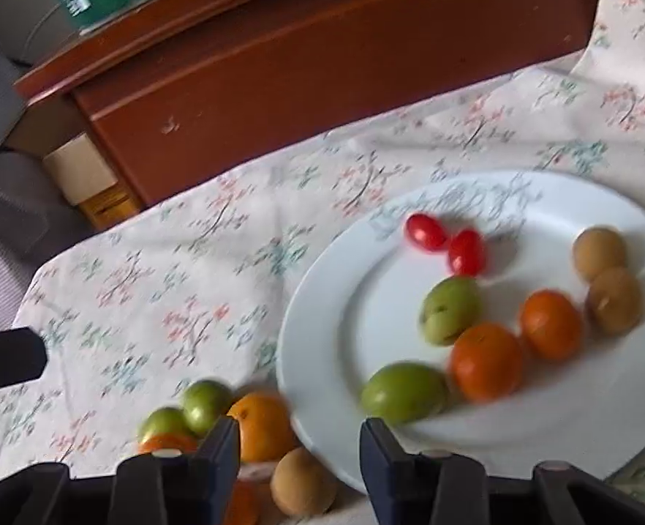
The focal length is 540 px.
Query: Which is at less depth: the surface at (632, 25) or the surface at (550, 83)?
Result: surface at (632, 25)
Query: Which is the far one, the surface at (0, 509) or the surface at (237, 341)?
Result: surface at (237, 341)
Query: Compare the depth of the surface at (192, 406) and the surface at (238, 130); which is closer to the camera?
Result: surface at (192, 406)
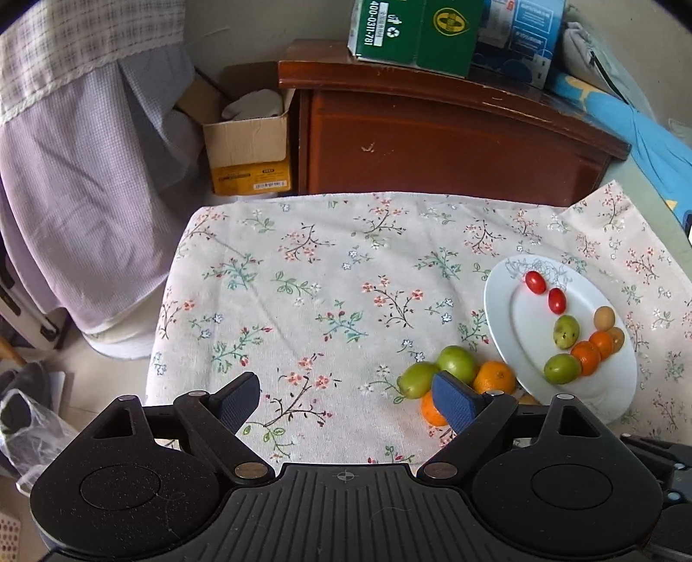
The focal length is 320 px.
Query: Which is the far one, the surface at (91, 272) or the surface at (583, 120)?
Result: surface at (91, 272)
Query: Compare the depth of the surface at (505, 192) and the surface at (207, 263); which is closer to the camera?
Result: surface at (207, 263)
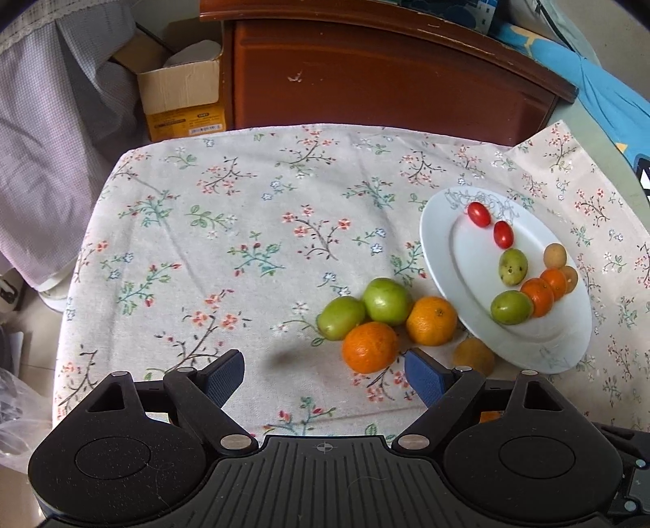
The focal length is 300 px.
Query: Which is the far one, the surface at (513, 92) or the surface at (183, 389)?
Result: surface at (513, 92)
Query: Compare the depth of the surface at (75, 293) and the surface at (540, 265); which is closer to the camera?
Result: surface at (75, 293)
